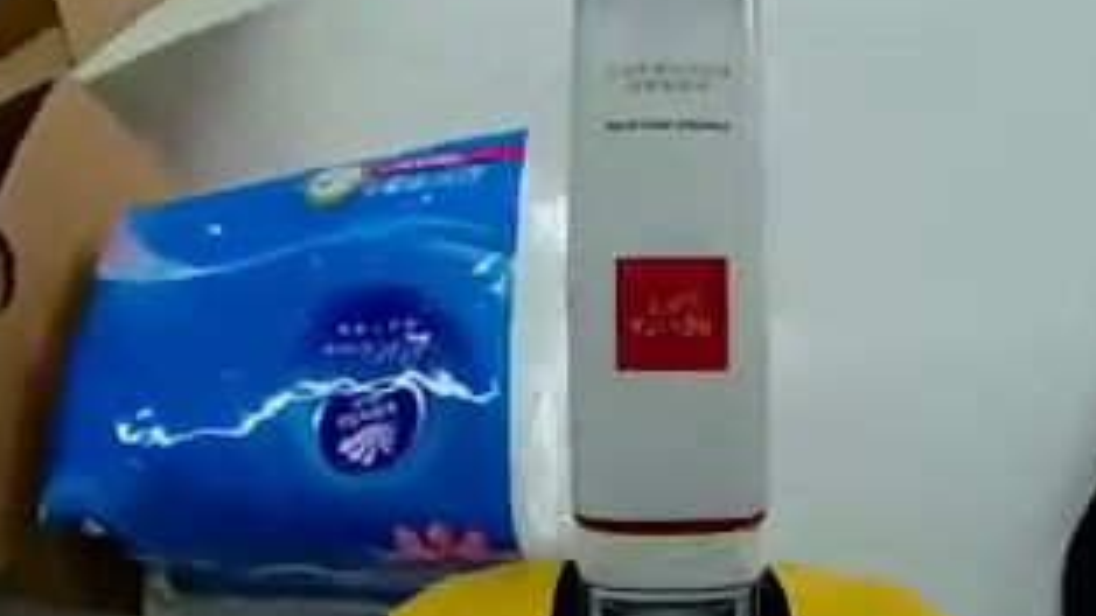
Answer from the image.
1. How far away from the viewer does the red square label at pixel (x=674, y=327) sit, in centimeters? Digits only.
9.3
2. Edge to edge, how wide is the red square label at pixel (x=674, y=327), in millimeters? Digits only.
14
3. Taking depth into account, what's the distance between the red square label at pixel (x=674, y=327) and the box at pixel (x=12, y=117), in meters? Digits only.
0.251
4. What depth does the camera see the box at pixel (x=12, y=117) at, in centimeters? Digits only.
18.8
